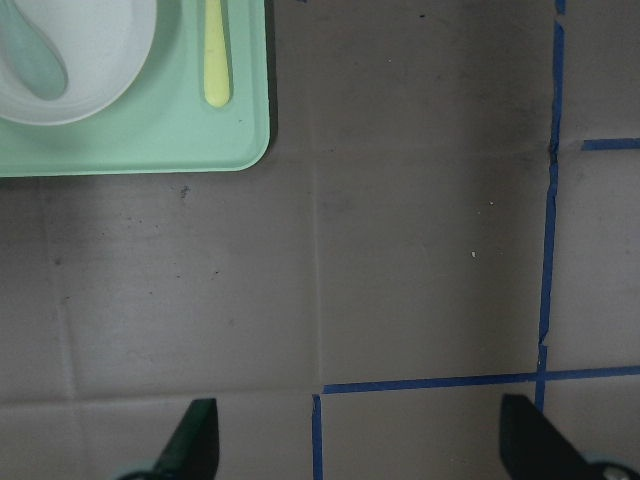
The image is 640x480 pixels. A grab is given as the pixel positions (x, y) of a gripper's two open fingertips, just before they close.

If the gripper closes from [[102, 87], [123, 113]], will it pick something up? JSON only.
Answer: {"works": true}

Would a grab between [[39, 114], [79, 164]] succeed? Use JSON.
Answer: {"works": false, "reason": "off_balance"}

